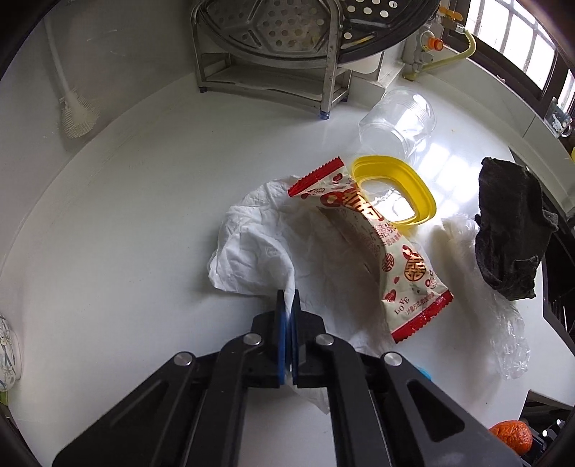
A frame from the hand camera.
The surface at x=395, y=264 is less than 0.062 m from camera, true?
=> nope
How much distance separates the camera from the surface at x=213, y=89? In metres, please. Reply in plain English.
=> Measured from the camera, the surface at x=213, y=89 is 0.272 m away.
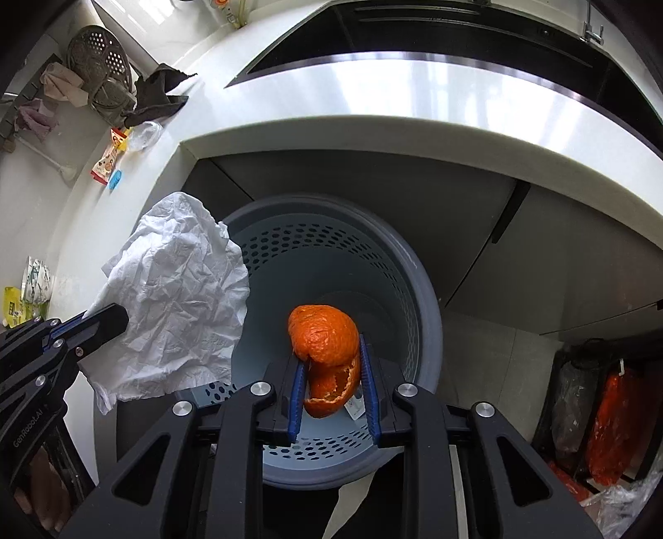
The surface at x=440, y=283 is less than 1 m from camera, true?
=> yep
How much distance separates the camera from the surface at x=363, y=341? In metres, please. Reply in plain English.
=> Measured from the camera, the surface at x=363, y=341 is 0.105 m away.
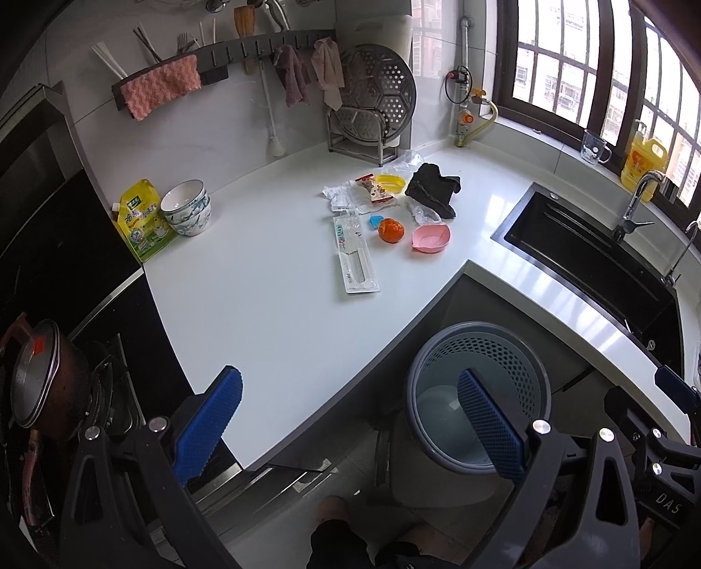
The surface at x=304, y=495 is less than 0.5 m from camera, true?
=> nope
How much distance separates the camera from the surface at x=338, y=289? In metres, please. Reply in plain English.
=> Measured from the camera, the surface at x=338, y=289 is 0.425 m away.
